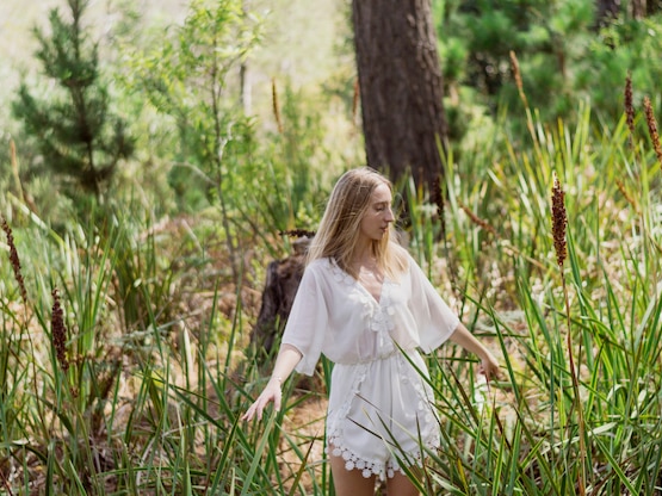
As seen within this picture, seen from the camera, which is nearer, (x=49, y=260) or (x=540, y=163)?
(x=49, y=260)

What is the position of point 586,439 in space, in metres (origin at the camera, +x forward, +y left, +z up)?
(2.93, -0.74, -0.55)

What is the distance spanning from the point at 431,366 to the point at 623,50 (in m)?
5.11

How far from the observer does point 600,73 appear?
8403 millimetres

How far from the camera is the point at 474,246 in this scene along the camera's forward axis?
18.0ft

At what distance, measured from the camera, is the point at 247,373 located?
14.2ft

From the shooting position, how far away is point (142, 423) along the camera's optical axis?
187 inches

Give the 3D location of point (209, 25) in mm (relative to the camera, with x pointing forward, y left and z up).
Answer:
(6082, 732, 1338)

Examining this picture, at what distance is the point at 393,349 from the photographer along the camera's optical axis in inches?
124

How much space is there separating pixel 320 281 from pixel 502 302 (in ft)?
9.13

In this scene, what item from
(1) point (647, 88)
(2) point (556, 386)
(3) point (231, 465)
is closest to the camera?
(3) point (231, 465)

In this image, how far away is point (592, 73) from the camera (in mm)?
8700

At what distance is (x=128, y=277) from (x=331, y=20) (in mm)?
28795

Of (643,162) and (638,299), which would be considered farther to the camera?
(643,162)

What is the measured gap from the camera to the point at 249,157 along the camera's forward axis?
674cm

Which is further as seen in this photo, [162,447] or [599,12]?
[599,12]

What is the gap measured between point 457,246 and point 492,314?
300 centimetres

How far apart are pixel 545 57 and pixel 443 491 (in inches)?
268

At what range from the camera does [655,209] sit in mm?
5169

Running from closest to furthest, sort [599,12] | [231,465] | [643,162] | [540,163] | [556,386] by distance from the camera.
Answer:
1. [231,465]
2. [556,386]
3. [643,162]
4. [540,163]
5. [599,12]

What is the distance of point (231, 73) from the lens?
26.5 meters

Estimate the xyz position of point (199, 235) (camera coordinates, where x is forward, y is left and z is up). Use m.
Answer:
(7.49, 0.97, 0.09)

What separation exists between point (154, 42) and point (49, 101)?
2.83m
